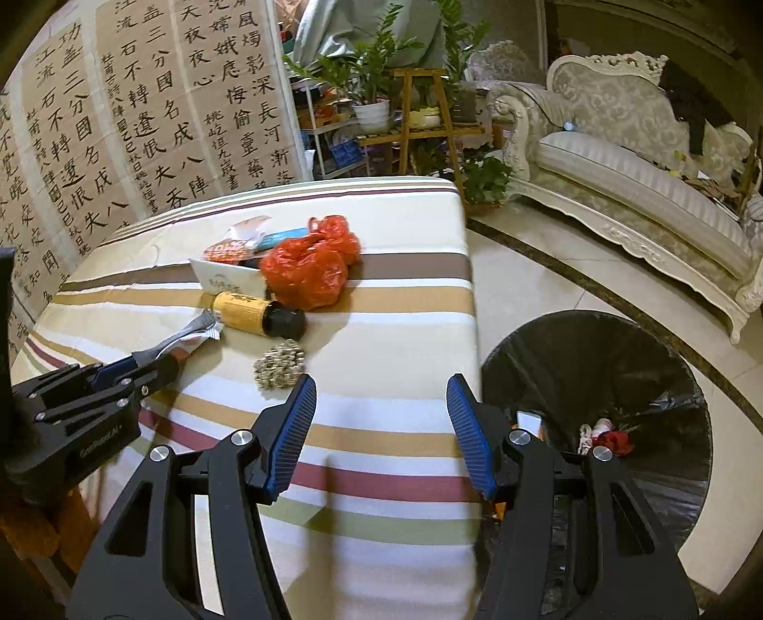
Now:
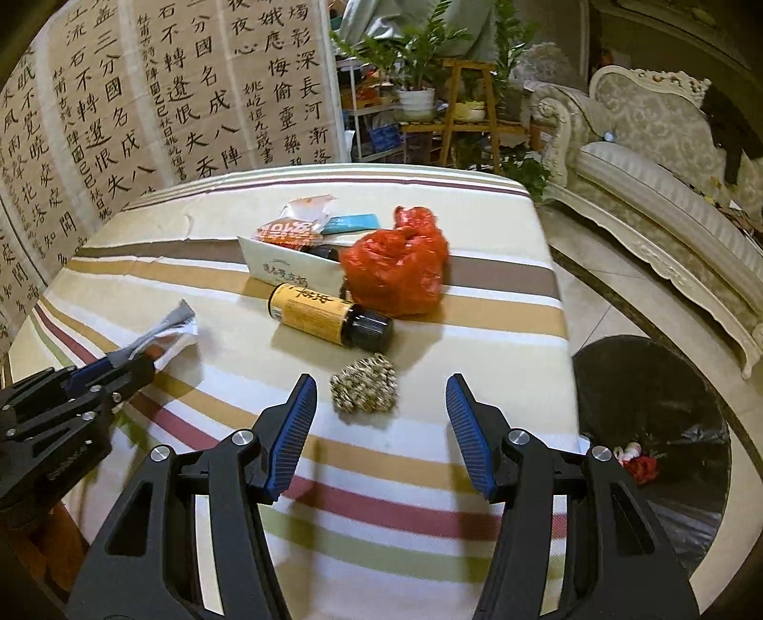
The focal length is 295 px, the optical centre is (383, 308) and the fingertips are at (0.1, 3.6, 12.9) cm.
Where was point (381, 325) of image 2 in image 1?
[290, 316]
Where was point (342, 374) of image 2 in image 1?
[262, 359]
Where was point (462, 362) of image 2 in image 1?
[369, 343]
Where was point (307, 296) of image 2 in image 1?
[238, 298]
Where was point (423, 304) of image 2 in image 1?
[327, 296]
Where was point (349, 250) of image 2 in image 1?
[266, 258]
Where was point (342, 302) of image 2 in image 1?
[263, 300]
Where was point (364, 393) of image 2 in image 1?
[276, 371]
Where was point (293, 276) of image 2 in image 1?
[230, 286]
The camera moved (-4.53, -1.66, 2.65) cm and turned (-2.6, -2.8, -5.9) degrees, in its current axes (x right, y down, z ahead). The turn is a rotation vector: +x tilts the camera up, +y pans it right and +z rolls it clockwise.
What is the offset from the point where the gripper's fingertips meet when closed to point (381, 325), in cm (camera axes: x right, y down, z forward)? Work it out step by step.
In image 1: (290, 316)
Lens distortion: small
With the camera's turn undone = (290, 316) rotated by (2.6, 2.8, 5.9) degrees = (306, 294)
Parallax in x = 306 - 381 = -75 px
Pixels from centre = 306 - 383 = -77 px
Depth = (focal length × move right - pixels from centre × move ahead) / parallax = (295 × (-4.53) - (-77) × 2.65) / (-75) = (-1336.35 - (-204.05)) / (-75) = -1132.3 / (-75) = 15.1 cm
Right of the camera = (x - centre x) × depth / focal length = (381 - 383) × 15.1 / 295 = -0.1 cm
Down from the camera = (y - centre y) × depth / focal length = (325 - 308) × 15.1 / 295 = 0.9 cm
Offset = (right, down, depth) - fingertips = (-0.1, 0.9, 15.1) - (0.1, 3.6, 12.9) = (-0.2, -2.7, 2.2) cm
If I closed now, would that point be between the fingertips? no
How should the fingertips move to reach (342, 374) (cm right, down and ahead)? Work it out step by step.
In image 1: (262, 359)
Lens distortion: too large to triangulate
Depth ≈ 13.7 cm
Right of the camera = (x - centre x) × depth / focal length = (342 - 383) × 13.7 / 295 = -1.9 cm
Down from the camera = (y - centre y) × depth / focal length = (374 - 308) × 13.7 / 295 = 3.1 cm
Offset = (right, down, depth) - fingertips = (-1.9, 3.1, 13.7) - (0.1, 3.6, 12.9) = (-2.0, -0.5, 0.8) cm
If I closed now, would that point be between the fingertips? maybe
